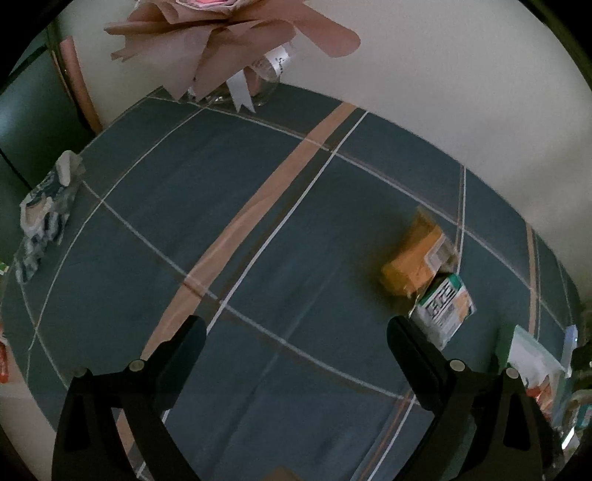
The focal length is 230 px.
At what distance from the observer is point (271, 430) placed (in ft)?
0.479

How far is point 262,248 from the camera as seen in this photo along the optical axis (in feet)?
0.691

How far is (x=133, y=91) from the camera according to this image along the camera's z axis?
304mm

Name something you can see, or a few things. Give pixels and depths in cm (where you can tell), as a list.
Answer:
- green-and-white packet (443,303): 17.6 cm
- pink-wrapped bouquet (229,40)
- pale green tray (518,350)
- orange packet (416,257): 17.3 cm
- crumpled blue-white wrapper (44,211)

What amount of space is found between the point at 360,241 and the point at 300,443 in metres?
0.201

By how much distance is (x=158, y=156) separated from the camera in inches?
9.87

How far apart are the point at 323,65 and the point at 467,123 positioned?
0.262 metres

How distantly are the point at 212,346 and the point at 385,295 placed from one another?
163mm

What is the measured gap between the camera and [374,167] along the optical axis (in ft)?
0.877

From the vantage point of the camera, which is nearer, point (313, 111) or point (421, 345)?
point (421, 345)

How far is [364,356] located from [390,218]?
0.495ft

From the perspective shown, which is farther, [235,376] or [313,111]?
[313,111]

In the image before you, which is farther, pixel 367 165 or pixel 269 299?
pixel 367 165

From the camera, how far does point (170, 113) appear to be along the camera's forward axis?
295mm

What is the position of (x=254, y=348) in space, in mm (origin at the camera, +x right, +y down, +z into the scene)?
(-34, 78, 175)

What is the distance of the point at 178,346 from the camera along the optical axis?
3.00 inches

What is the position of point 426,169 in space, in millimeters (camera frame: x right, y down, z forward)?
(197, -127, 282)

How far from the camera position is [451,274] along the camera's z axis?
18.6cm
